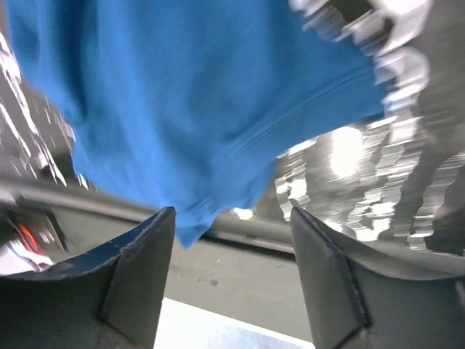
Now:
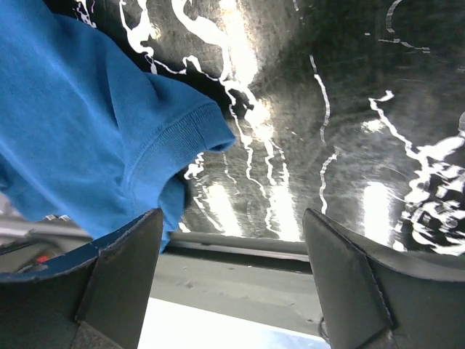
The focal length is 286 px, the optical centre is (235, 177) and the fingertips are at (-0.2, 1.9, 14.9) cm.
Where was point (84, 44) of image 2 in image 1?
out of view
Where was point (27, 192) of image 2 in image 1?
[98, 126]
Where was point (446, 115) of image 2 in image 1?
out of view
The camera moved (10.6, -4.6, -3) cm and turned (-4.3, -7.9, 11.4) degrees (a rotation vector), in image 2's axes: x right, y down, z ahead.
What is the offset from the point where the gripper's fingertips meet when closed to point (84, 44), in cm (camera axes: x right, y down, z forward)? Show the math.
Match in image 1: out of view, so can't triangulate
Estimated depth ≈ 16.7 cm
Right of the camera ≈ -8.9 cm
Down from the camera ≈ -7.9 cm
Offset = (right, down, depth) - fingertips = (-8.9, -7.9, 16.7) - (-0.2, 1.9, 14.9) = (-8.7, -9.8, 1.8) cm
Between the fingers? no
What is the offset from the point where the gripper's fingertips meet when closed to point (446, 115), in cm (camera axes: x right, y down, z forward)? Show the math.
Match in image 1: out of view, so can't triangulate
Estimated depth ≈ 14.2 cm
Right of the camera ≈ 10.7 cm
Down from the camera ≈ -3.1 cm
Offset = (right, down, depth) - fingertips = (10.7, -3.1, 14.2) - (-0.2, 1.9, 14.9) = (10.9, -5.0, -0.7) cm
Between the fingers? no
